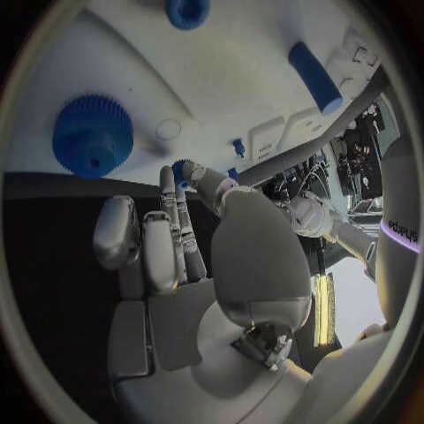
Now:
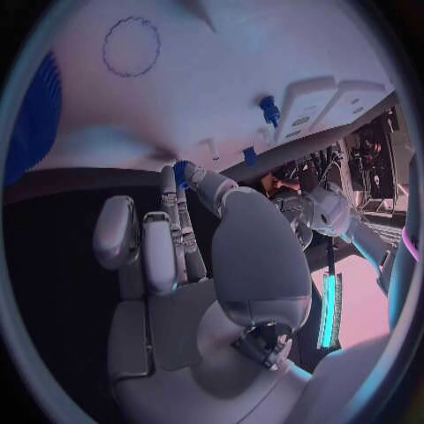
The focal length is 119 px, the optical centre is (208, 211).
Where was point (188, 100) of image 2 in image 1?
[190, 147]
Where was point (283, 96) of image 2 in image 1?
[247, 137]
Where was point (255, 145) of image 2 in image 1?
[236, 166]
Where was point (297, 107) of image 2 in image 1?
[258, 141]
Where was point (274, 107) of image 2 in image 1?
[241, 145]
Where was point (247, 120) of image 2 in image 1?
[226, 153]
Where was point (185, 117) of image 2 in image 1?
[188, 155]
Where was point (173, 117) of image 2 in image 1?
[181, 156]
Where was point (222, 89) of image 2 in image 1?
[208, 141]
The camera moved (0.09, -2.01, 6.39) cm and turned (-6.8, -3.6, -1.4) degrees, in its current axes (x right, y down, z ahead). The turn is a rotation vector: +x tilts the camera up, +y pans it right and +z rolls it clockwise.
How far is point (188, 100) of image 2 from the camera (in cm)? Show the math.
Match in image 1: (190, 147)
Lens distortion: too large to triangulate
Estimated depth: about 6.3 cm
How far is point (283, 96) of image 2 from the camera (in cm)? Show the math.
Match in image 1: (247, 137)
Lens distortion: too large to triangulate
Estimated depth: about 7.4 cm
